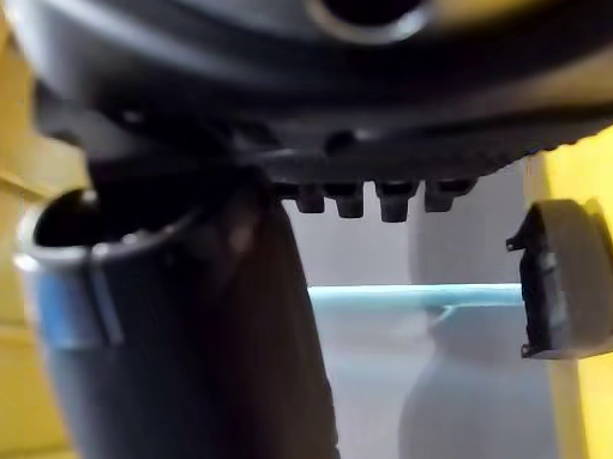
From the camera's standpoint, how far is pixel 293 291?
61 millimetres

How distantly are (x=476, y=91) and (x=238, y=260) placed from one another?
0.039 m

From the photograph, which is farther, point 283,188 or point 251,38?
point 283,188

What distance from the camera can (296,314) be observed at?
6.1 centimetres

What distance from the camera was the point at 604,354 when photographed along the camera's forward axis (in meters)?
0.154

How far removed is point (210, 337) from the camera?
50 millimetres

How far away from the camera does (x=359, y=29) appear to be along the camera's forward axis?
0.155 feet

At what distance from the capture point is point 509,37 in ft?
0.138

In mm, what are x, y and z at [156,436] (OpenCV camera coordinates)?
(-21, 29, 51)

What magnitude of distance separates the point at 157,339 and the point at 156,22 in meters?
0.041

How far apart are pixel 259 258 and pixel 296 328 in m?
0.015

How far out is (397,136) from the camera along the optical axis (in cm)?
5.1

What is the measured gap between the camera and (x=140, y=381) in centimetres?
4.9

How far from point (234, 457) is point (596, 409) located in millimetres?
212

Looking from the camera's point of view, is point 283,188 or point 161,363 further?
point 283,188

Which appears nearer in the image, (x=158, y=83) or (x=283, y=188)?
(x=158, y=83)

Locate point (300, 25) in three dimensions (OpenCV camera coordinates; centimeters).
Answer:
(-0.1, -2.8, 5.0)

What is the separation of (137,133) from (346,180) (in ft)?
0.118

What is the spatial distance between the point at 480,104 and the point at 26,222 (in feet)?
0.208

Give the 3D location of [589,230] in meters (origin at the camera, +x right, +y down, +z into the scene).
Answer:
(0.128, 0.001, 0.153)

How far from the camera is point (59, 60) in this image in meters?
0.055
